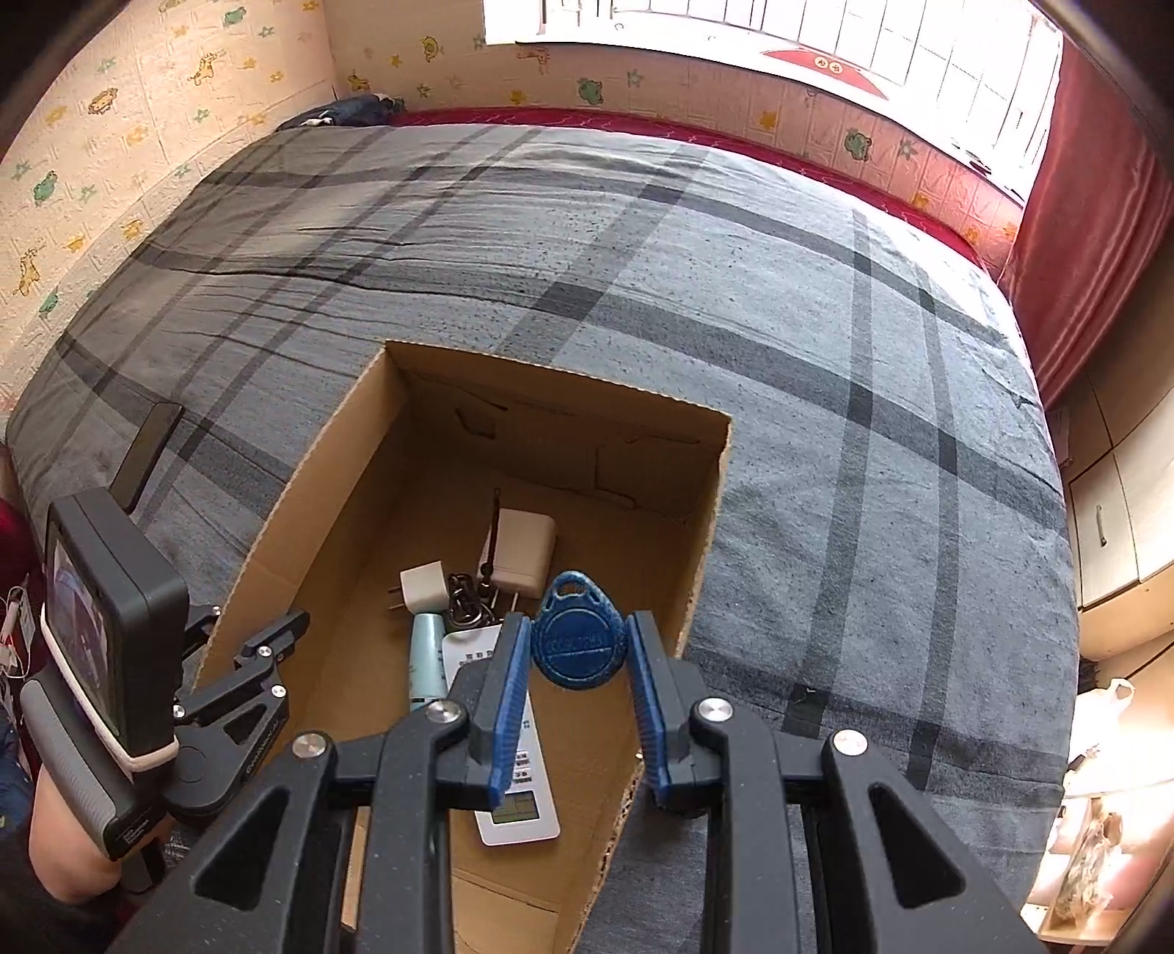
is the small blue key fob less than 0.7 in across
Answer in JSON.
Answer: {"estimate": false}
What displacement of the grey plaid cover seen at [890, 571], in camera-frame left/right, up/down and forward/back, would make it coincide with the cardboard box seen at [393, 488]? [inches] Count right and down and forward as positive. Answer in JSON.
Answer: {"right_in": -15.1, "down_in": -2.5, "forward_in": 0.7}
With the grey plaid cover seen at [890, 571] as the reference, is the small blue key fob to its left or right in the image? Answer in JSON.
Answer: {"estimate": "left"}
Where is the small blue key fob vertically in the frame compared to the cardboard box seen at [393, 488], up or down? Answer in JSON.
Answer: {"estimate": "down"}
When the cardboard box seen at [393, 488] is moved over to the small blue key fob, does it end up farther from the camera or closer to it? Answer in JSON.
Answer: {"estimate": "closer"}
